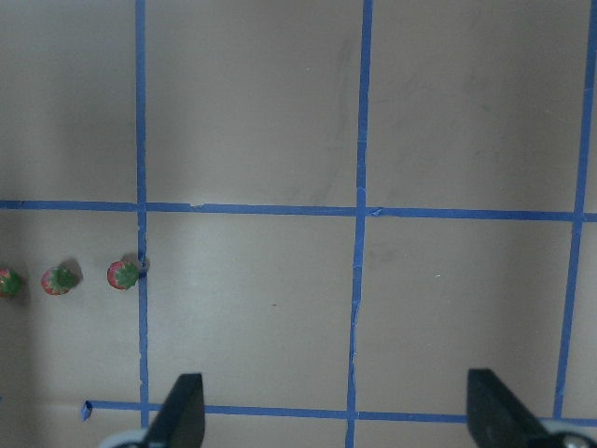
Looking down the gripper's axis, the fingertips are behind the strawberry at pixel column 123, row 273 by 11.7 in.
